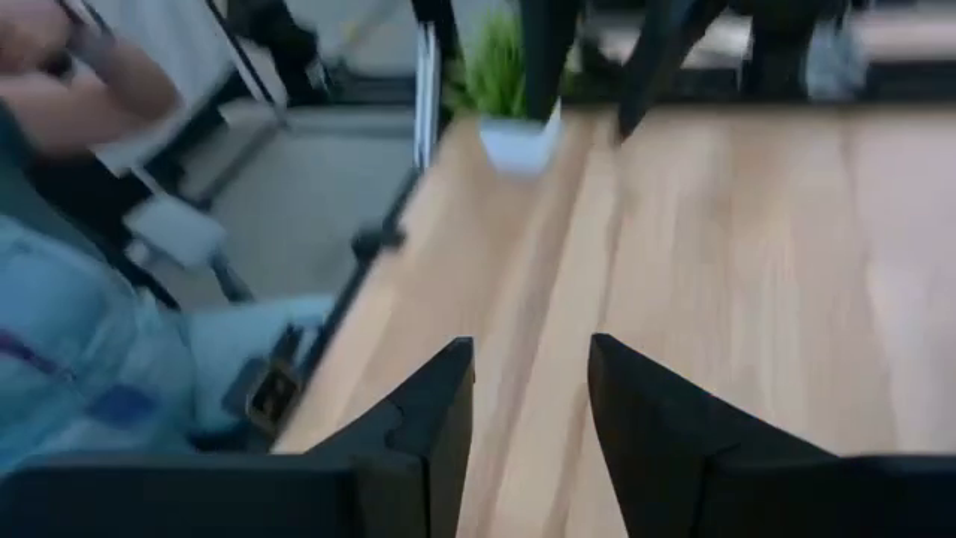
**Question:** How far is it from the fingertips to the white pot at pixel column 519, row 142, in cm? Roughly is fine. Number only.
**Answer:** 40

